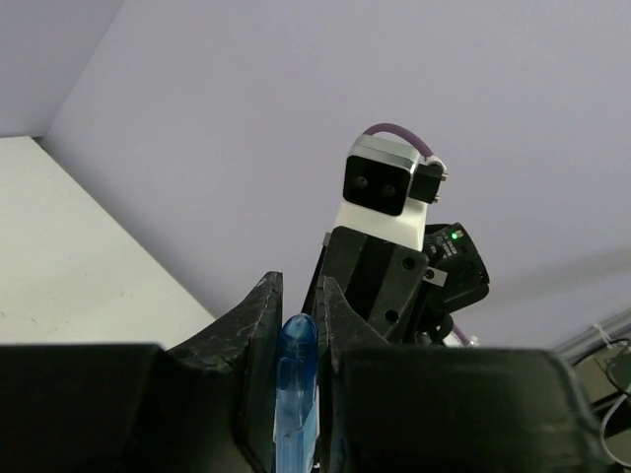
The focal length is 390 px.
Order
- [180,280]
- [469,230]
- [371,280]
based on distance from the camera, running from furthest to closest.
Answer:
[180,280]
[469,230]
[371,280]

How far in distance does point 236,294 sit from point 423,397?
0.818 meters

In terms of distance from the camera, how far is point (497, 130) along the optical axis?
0.614 metres

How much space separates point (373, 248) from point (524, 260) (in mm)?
542

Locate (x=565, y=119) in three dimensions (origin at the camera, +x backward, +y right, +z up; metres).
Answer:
(-0.587, 0.382, 0.184)

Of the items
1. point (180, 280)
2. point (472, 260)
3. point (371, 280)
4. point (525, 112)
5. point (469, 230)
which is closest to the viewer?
point (371, 280)

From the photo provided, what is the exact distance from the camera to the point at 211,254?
0.805 m

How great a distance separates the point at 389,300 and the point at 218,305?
664 mm

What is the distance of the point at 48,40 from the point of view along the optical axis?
24.41 inches

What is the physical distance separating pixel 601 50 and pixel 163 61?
27.73 inches

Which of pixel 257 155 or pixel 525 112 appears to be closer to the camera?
pixel 525 112

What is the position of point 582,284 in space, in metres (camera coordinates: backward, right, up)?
(-0.660, 0.459, -0.076)

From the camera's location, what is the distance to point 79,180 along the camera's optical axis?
0.805m

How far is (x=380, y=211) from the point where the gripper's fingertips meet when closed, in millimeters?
122

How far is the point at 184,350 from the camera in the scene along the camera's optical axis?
75 millimetres

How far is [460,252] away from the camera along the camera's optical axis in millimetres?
303

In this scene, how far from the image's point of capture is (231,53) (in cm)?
66.8

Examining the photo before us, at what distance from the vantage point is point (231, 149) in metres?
0.724

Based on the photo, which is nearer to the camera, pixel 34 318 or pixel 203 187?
pixel 34 318

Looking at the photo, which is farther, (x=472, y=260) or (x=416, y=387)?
(x=472, y=260)

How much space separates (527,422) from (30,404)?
40mm

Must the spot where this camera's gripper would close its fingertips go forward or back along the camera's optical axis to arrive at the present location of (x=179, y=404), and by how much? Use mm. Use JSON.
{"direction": "back", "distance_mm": 104}

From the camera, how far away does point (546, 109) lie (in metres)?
0.588

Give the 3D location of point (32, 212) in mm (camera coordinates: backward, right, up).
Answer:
(-649, -481, 47)

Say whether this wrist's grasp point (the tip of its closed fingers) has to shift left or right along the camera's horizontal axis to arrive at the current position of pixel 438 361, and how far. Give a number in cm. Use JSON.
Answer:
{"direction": "right", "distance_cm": 1.7}

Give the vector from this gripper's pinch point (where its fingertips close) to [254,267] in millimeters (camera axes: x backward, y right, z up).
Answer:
(-646, -118, -40)

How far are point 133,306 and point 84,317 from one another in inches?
3.53
